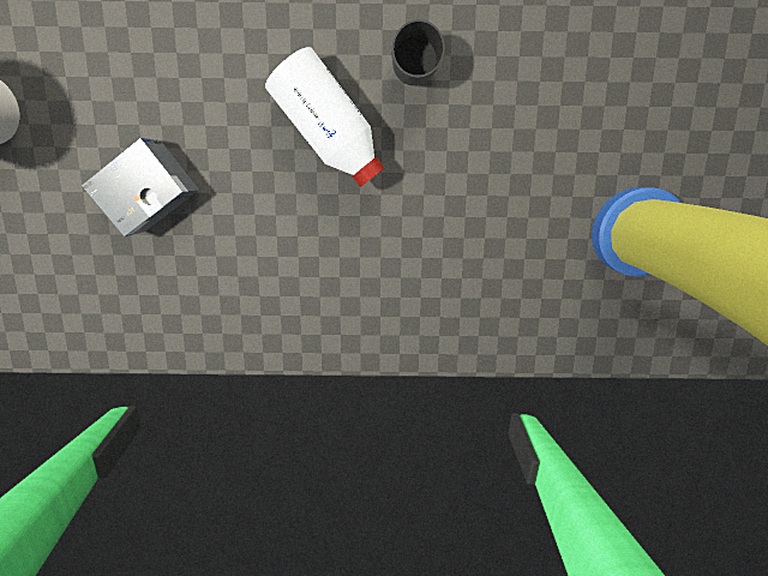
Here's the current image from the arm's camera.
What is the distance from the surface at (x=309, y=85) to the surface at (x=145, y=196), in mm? Roughly 190 millimeters.
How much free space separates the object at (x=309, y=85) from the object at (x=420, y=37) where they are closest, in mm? Roughly 48 millimeters.
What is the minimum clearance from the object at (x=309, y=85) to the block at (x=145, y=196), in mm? Roughly 119 millimeters.
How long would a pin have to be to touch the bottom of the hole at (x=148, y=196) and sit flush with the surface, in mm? Roughly 6 millimeters.
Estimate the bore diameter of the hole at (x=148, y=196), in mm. Roughly 16 millimeters.
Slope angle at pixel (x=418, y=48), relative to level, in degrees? Roughly 0 degrees.
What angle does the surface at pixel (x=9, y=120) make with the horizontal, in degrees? Roughly 81 degrees.
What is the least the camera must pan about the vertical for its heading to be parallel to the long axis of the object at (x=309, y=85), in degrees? Roughly 38 degrees.
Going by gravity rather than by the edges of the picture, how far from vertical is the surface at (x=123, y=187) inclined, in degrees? Roughly 90 degrees.
